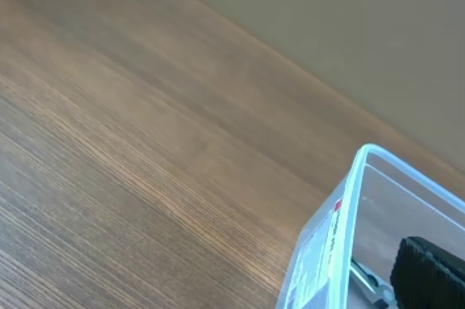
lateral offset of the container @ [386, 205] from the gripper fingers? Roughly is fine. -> Right: 6 inches
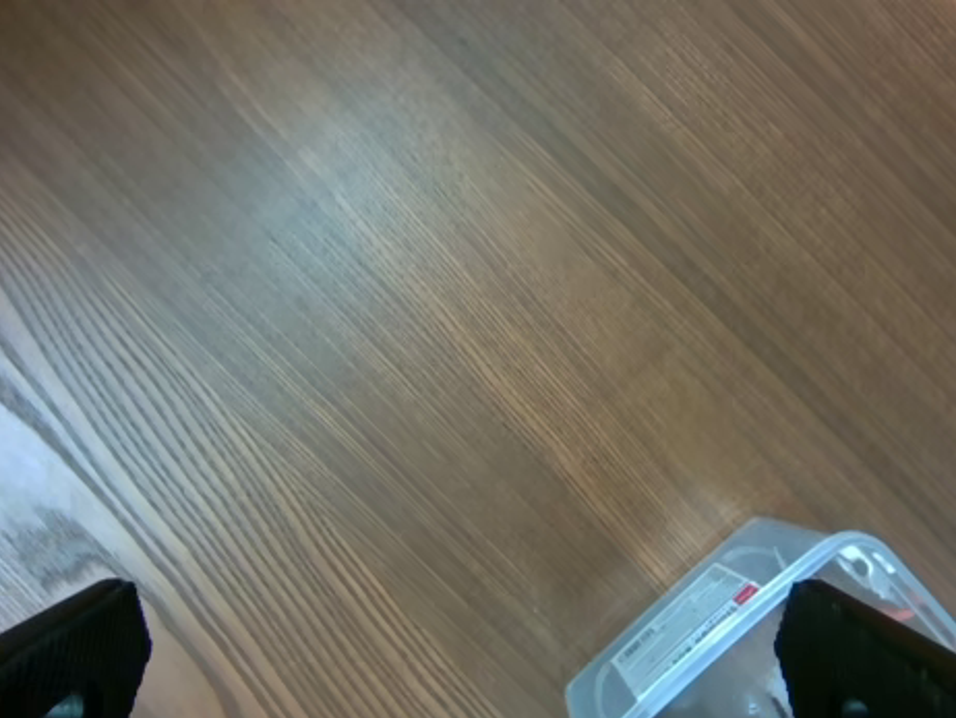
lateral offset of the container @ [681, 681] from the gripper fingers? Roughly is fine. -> Right: 4 inches
